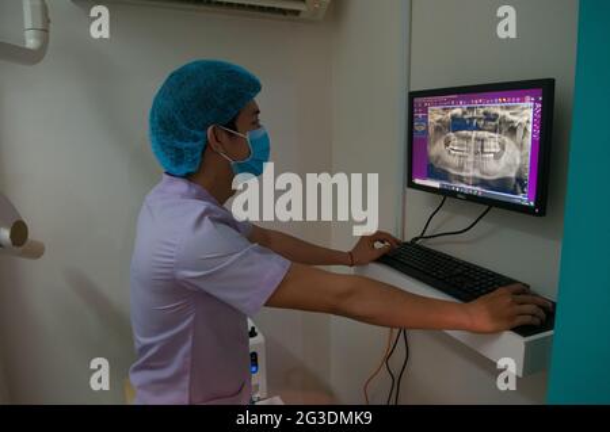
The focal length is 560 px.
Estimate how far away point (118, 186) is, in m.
1.961
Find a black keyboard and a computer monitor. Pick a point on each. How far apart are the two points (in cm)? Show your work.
Black keyboard: pixel (454, 278), depth ≈ 130.4 cm
Computer monitor: pixel (483, 142), depth ≈ 132.7 cm
Gap in the image plane ≈ 32.8 cm
Depth gap = 132.7 - 130.4 = 2.3 cm
Straight-line distance = √(gap in the image plane² + depth gap²) = √(32.8² + 2.3²) = 32.9 cm
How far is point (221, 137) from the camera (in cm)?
130.5
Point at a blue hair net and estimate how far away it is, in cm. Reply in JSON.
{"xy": [195, 110], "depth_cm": 125.7}
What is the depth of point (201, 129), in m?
1.268
